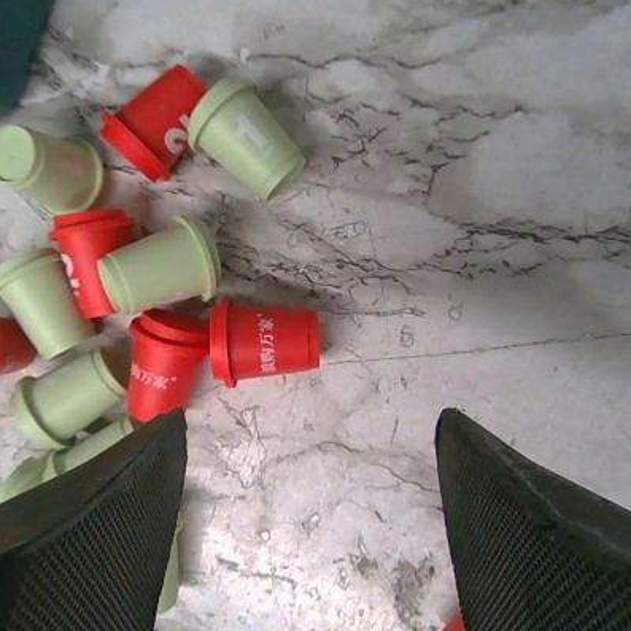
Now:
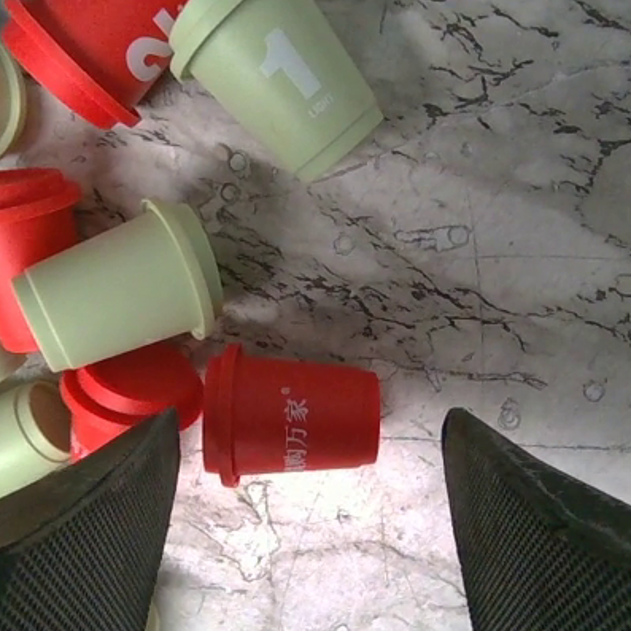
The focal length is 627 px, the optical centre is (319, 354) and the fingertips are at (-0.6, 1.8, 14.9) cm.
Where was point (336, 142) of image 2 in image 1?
[278, 170]
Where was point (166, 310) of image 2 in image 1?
[188, 278]
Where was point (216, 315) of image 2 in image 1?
[218, 285]
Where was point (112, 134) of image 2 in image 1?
[153, 192]
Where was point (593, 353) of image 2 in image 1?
[450, 289]
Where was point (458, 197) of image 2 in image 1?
[356, 206]
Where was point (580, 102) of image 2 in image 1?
[416, 146]
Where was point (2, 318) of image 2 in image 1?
[87, 294]
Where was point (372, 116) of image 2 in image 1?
[299, 158]
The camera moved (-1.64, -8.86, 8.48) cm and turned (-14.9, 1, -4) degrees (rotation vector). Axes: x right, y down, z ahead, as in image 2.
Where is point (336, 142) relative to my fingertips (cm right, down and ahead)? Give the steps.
Same point in image 1: (278, 170)
Lens distortion: small
With the camera's turn undone = (278, 170) rotated by (14.9, -1, 4) degrees = (282, -30)
Disparity in y = -30 - 142 = -172 px
Pixels from centre = -30 - 354 = -384 px
Depth = (focal length × move down - pixels from centre × move ahead) / disparity = (627 × (-8.86) - (-384) × 8.48) / (-172) = (-5555.22 - (-3256.32)) / (-172) = -2298.9 / (-172) = 13.4 cm
Right of the camera = (x - centre x) × depth / focal length = (336 - 319) × 13.4 / 627 = 0.4 cm
Down from the camera = (y - centre y) × depth / focal length = (142 - 354) × 13.4 / 627 = -4.5 cm
Offset = (right, down, depth) - fingertips = (0.4, -4.5, 13.4) - (-0.6, 1.8, 14.9) = (1.0, -6.3, -1.5) cm
Between the fingers? no
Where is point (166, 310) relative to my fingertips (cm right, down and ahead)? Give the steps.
Same point in image 1: (188, 278)
Lens distortion: small
With the camera's turn undone = (188, 278) rotated by (14.9, -1, 4) degrees = (179, 92)
Disparity in y = 92 - 310 = -218 px
Pixels from centre = 92 - 354 = -262 px
Depth = (focal length × move down - pixels from centre × move ahead) / disparity = (627 × (-8.86) - (-262) × 8.48) / (-218) = (-5555.22 - (-2221.76)) / (-218) = -3333.46 / (-218) = 15.3 cm
Right of the camera = (x - centre x) × depth / focal length = (166 - 319) × 15.3 / 627 = -3.7 cm
Down from the camera = (y - centre y) × depth / focal length = (310 - 354) × 15.3 / 627 = -1.1 cm
Offset = (right, down, depth) - fingertips = (-3.7, -1.1, 15.3) - (-0.6, 1.8, 14.9) = (-3.1, -2.9, 0.4) cm
Between the fingers? no
